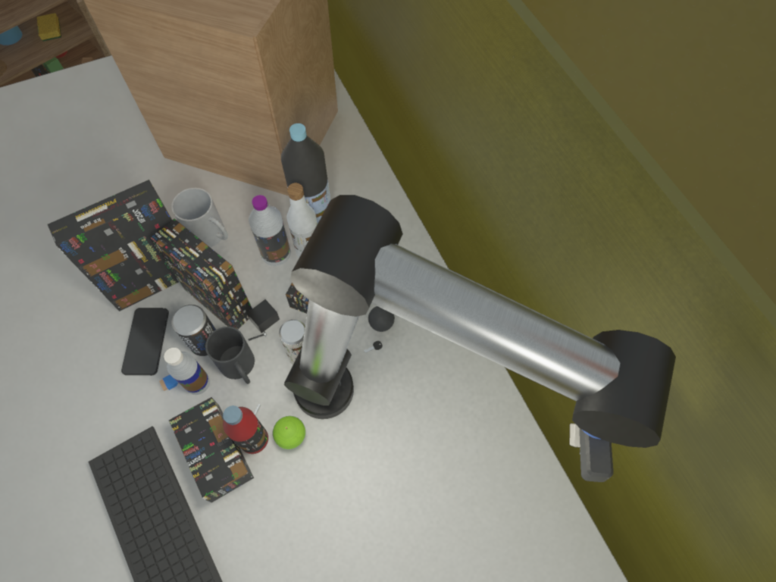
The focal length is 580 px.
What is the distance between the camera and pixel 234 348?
123.1 centimetres

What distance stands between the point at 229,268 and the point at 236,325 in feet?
0.633

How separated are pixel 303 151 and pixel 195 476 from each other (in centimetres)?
63.8

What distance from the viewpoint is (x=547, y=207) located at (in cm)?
99.1

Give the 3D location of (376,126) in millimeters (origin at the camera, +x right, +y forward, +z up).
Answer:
(-35, 1762, 497)

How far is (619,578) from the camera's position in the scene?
104.2cm

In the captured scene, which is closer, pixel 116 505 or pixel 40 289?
pixel 116 505

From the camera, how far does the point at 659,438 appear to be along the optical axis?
0.612 metres

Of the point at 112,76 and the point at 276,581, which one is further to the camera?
the point at 112,76

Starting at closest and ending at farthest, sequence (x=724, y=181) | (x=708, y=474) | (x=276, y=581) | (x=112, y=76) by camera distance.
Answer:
1. (x=708, y=474)
2. (x=276, y=581)
3. (x=112, y=76)
4. (x=724, y=181)

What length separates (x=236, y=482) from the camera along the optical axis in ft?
3.519

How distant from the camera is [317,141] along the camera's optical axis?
146.4 centimetres

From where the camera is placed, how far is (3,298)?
50.64 inches

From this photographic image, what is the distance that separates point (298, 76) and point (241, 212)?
1.148 feet

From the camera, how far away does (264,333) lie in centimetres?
124.0

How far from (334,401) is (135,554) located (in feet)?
1.447

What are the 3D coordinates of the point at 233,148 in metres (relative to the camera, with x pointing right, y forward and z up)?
(-0.351, 1.321, 0.323)
